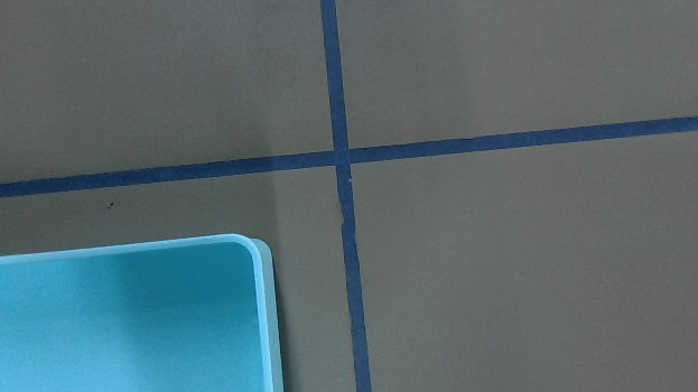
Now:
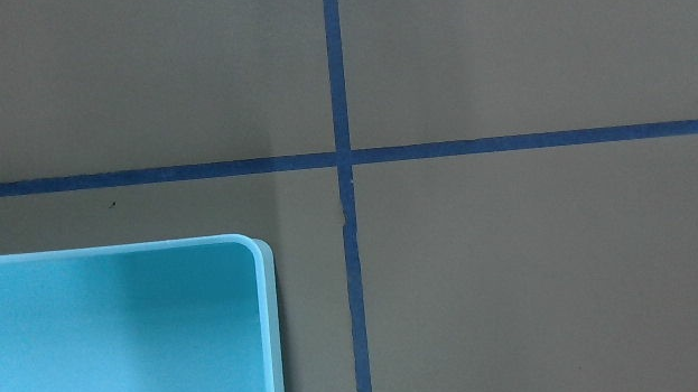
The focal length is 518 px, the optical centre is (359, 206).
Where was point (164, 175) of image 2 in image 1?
[162, 175]
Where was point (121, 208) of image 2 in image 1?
[119, 209]
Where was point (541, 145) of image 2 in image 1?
[540, 142]
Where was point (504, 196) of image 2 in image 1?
[503, 194]
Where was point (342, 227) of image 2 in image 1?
[340, 227]
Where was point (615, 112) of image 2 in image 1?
[614, 109]
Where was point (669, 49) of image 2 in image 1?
[667, 46]
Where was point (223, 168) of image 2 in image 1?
[221, 168]
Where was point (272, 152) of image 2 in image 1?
[270, 152]
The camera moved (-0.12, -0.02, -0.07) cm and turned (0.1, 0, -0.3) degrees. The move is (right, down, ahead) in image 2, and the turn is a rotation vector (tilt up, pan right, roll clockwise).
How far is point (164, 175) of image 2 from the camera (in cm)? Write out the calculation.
Same point in image 1: (162, 175)
Lens distortion: small
Corrected for the turn = (162, 175) rotated by (-0.1, 0, 0.3) degrees = (162, 175)
Parallax in x = 162 - 164 = -2 px, too small to triangulate
Estimated depth: about 35.4 cm
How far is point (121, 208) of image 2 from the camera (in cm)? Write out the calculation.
Same point in image 1: (119, 209)
Lens distortion: small
Corrected for the turn = (119, 209) rotated by (-0.1, 0, 0.3) degrees = (119, 209)
Parallax in x = 119 - 121 = -2 px, too small to triangulate
Estimated depth: about 35.3 cm
